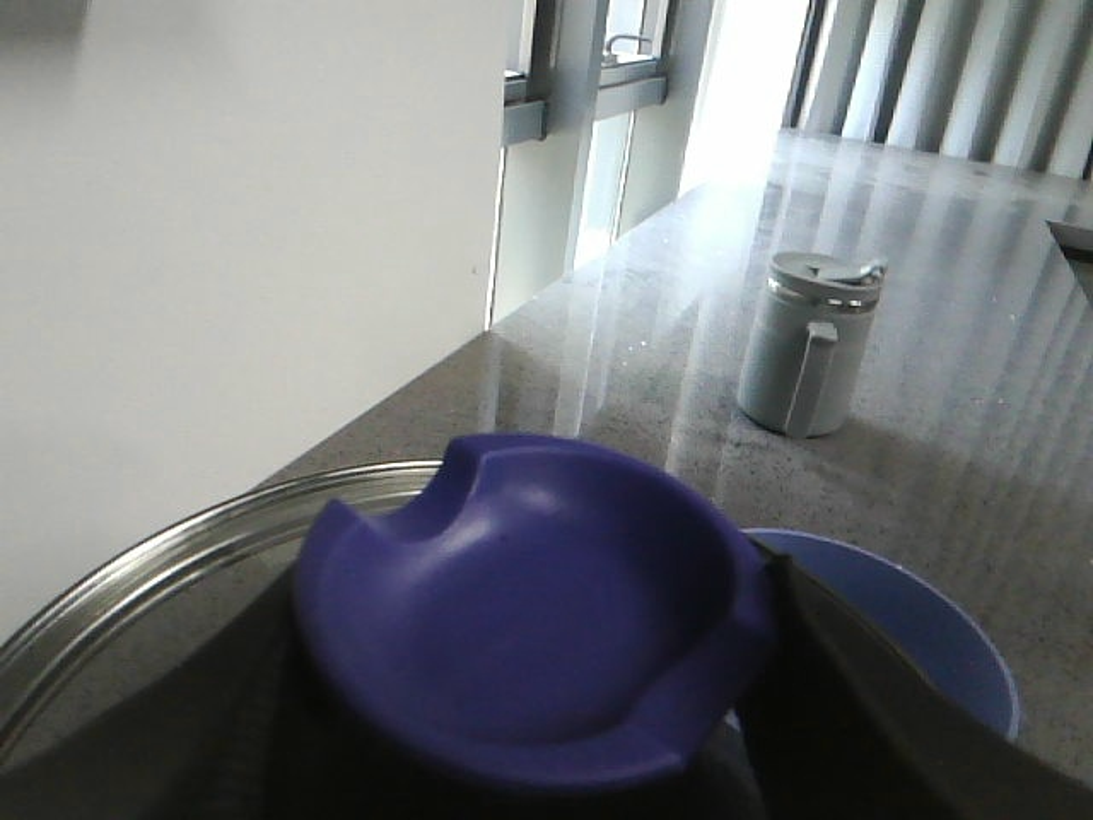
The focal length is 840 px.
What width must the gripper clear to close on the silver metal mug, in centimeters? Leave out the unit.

8.0

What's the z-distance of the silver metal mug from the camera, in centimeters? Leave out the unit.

61.1

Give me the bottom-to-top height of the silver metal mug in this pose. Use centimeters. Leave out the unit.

12.4

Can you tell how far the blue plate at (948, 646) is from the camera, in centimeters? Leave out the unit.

37.8

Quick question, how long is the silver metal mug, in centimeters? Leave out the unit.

14.0

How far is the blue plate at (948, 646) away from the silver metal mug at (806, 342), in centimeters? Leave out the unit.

27.4

